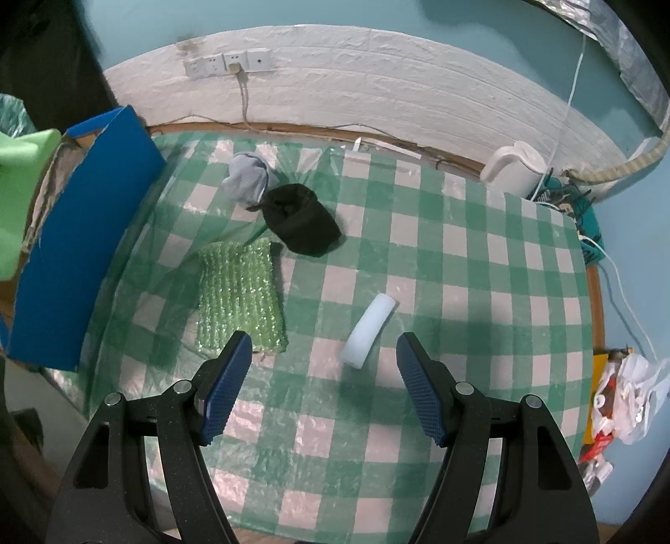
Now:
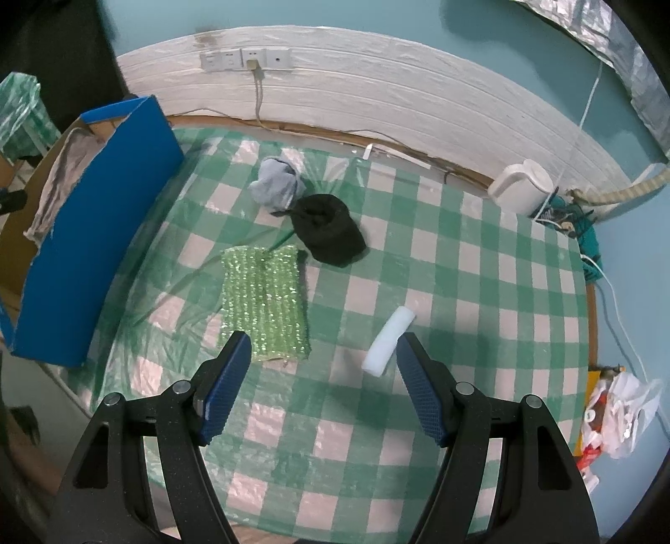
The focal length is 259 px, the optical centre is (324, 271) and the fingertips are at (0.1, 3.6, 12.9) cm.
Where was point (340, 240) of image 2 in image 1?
[310, 228]
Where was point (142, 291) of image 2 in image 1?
[125, 293]
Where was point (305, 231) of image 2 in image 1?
[275, 222]
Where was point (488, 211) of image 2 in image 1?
[472, 191]
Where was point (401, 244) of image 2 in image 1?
[379, 230]
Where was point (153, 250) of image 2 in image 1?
[135, 253]
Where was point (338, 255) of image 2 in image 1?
[312, 244]
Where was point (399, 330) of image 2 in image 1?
[379, 318]
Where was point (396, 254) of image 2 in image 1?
[374, 240]
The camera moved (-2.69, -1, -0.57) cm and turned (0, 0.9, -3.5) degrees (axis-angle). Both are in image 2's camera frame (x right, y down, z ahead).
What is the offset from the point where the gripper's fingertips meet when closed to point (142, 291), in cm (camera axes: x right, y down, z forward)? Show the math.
Match in image 1: (125, 293)
Lens distortion: too large to triangulate
Estimated depth ≈ 20.8 cm
Right of the camera ≈ -17.8 cm
Down from the camera ≈ 2.0 cm
Offset = (right, down, depth) − fingertips = (-17.8, 2.0, 20.8) − (0.1, 3.6, 12.9) = (-17.9, -1.6, 7.9) cm
Between the fingers? no
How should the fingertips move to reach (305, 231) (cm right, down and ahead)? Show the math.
Match in image 1: (275, 222)
Lens distortion: small
Without the rotation = (275, 222) rotated by (0, -0.9, 3.5) degrees = (274, 219)
Shift in x = 274 − 305 = -31 px
Pixels from centre = 274 − 324 = -50 px
Depth = (focal length × move right − pixels from centre × move ahead) / shift = (259 × (-2.69) − (-50) × (-0.57)) / (-31) = (-696.71 − 28.5) / (-31) = -725.21 / (-31) = 23.4 cm
Right of the camera = (x − centre x) × depth / focal length = (305 − 324) × 23.4 / 259 = -1.7 cm
Down from the camera = (y − centre y) × depth / focal length = (231 − 271) × 23.4 / 259 = -3.6 cm
Offset = (right, down, depth) − fingertips = (-1.7, -3.6, 23.4) − (0.1, 3.6, 12.9) = (-1.8, -7.2, 10.5) cm
Between the fingers? no
